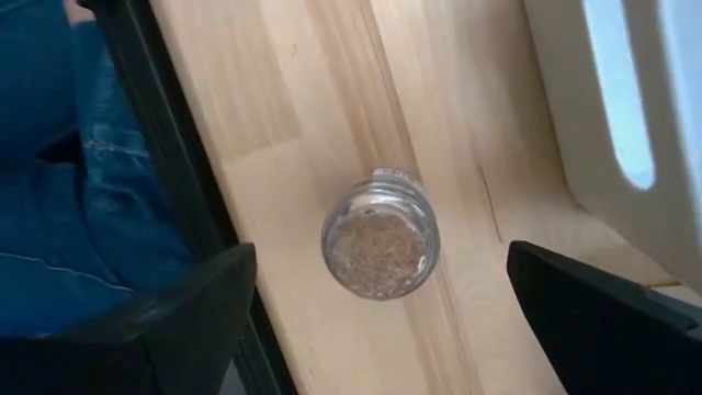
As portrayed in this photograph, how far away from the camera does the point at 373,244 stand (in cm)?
11.4

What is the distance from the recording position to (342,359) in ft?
0.644

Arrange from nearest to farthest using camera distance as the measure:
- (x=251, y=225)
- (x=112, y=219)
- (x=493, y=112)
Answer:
(x=493, y=112), (x=251, y=225), (x=112, y=219)

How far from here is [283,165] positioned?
17.9cm

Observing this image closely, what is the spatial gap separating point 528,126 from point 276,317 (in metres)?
0.158

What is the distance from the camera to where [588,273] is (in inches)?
3.12

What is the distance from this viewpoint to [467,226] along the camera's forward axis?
0.167 m

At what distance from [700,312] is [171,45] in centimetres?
20.8

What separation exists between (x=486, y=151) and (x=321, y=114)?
77 millimetres

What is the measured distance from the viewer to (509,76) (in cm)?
15.1

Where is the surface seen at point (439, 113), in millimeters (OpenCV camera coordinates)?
(41, -37, 160)

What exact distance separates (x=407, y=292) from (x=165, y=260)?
22.4cm

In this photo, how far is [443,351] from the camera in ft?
0.604

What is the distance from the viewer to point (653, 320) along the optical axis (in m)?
0.062

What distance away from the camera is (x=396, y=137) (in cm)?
16.6

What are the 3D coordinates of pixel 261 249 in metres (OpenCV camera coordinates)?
(-0.046, 0.028, 0.190)

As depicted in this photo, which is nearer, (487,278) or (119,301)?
(487,278)

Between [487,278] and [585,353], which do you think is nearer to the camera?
[585,353]

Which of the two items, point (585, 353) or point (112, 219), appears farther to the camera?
point (112, 219)

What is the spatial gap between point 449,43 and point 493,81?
0.025 meters

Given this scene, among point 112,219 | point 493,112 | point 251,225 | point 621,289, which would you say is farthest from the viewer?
point 112,219

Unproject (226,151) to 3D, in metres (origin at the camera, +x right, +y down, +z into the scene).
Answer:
(-0.062, -0.023, 0.181)

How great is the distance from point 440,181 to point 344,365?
0.115 metres
